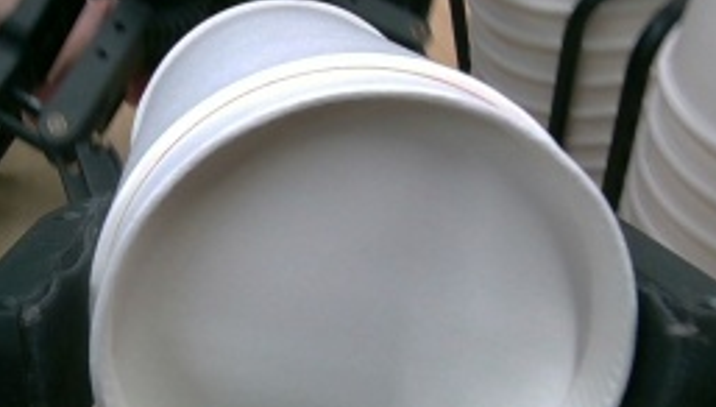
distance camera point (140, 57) It's 16.7 centimetres away.
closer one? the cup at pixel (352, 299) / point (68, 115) The closer one is the cup at pixel (352, 299).
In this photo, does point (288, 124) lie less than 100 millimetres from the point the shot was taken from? yes
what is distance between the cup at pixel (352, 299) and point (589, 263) Best guess: 2.7 centimetres.
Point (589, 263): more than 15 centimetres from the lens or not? no
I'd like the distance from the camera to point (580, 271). It's about 7.3 centimetres away.
